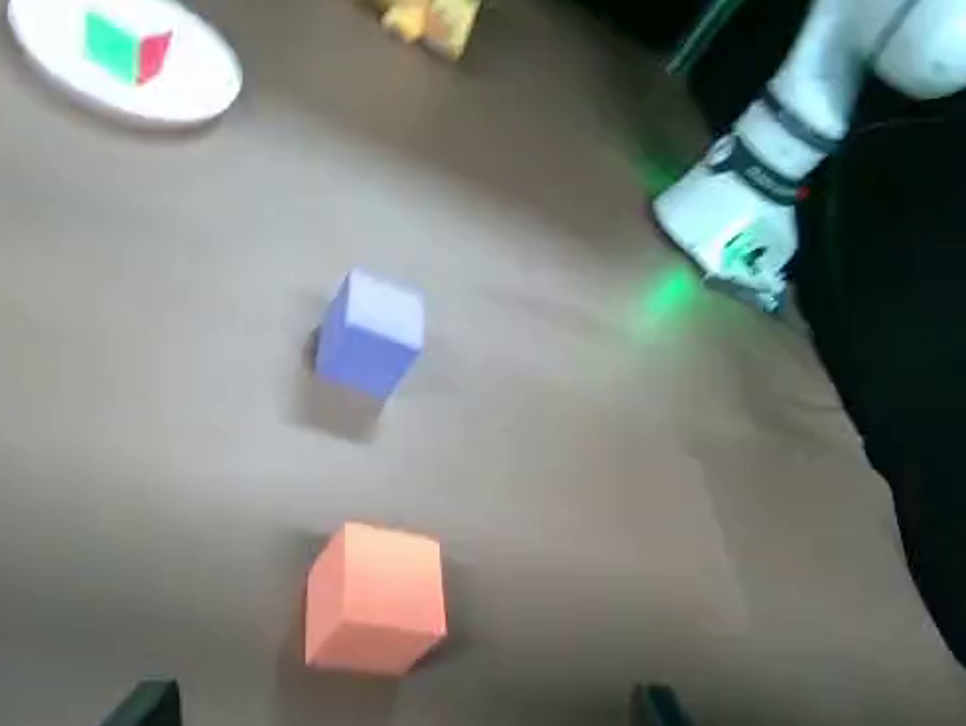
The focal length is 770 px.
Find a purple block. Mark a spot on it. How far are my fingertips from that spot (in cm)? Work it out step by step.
Where the fingertips would meet: pixel (410, 697), depth ≈ 15.6 cm
Purple block: pixel (371, 344), depth ≈ 54.6 cm
Ahead = object depth - fingertip depth = 54.6 - 15.6 = 39.0 cm
Right of the fingertips ≈ -4.8 cm
Down from the fingertips ≈ -12.5 cm
Straight-line distance = √(ahead² + right² + down²) = √(39.0² + (-4.8)² + (-12.5)²) = 41.2 cm
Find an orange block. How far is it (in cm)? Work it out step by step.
Pixel: (375, 584)
Opposite edges: (372, 671), (381, 529)
Size in the image = √((381 - 372)² + (671 - 529)²) = 142 px
Real size ≈ 8.5 cm
Distance = focal length × real size / size in the image = 770 × 8.5 / 142 = 46.1 cm
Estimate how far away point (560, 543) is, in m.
0.600
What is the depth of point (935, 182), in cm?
94.1
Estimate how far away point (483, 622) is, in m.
0.519
